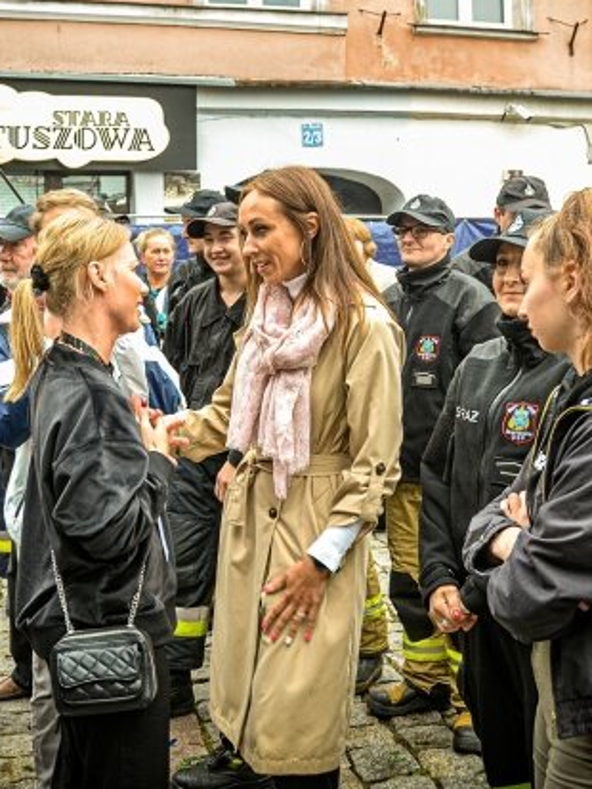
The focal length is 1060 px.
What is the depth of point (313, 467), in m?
3.103
